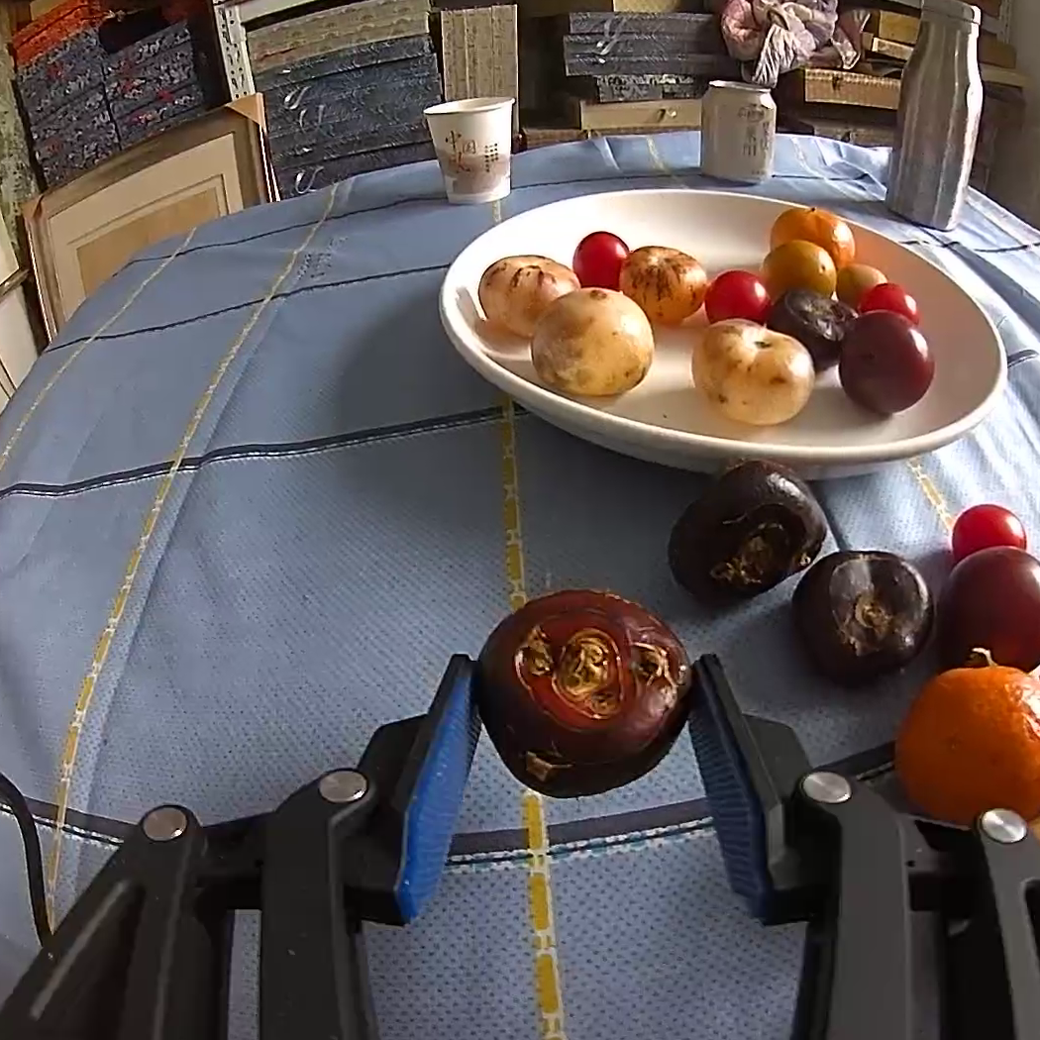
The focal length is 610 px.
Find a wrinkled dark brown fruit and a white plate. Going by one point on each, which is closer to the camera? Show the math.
Wrinkled dark brown fruit: pixel (582, 684), depth ≈ 10.7 cm
White plate: pixel (687, 220), depth ≈ 33.6 cm
Compare the depths: 10.7 < 33.6
Answer: wrinkled dark brown fruit
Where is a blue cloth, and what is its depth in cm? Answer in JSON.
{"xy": [220, 546], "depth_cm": 20.1}
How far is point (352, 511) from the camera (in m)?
0.210
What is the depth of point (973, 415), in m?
0.178
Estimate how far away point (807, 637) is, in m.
0.157
